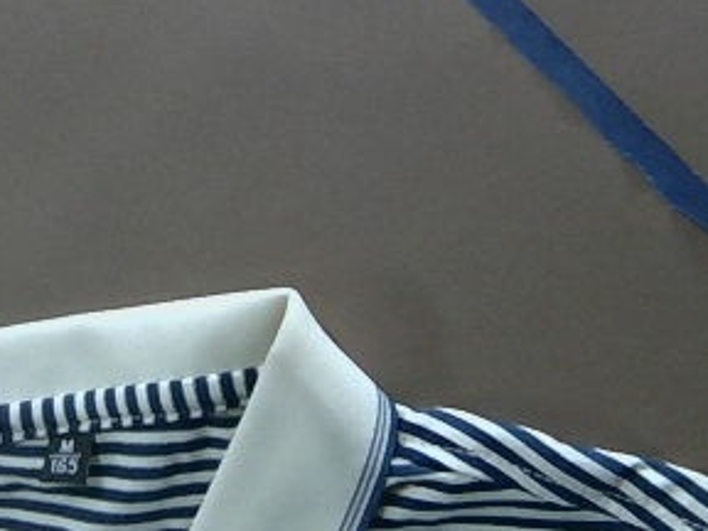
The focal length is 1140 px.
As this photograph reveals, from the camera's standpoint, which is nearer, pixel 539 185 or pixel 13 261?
pixel 539 185

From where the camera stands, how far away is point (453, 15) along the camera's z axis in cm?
29.9

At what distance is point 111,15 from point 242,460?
0.425 feet

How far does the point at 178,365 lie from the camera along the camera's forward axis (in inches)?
11.87

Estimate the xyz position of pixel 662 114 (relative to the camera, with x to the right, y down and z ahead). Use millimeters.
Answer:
(77, -38, 290)

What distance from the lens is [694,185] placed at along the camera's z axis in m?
0.289

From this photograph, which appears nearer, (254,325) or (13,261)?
(254,325)

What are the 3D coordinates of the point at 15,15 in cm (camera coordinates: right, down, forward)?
(-9.9, -7.3, 32.2)

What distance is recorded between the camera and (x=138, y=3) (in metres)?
0.315

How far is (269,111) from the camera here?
0.309 meters

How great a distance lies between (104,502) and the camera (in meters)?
0.308

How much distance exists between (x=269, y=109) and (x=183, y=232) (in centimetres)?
4.2

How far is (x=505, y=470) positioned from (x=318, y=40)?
0.400ft

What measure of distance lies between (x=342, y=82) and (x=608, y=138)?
0.231ft

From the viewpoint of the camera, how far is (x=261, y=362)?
298mm

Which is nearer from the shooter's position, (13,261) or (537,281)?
(537,281)

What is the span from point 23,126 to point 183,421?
0.098m

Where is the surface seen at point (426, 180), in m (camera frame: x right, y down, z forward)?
(0.019, -0.022, 0.301)

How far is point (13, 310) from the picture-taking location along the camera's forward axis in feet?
1.058

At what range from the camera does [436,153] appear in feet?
0.985

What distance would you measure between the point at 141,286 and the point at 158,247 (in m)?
0.012
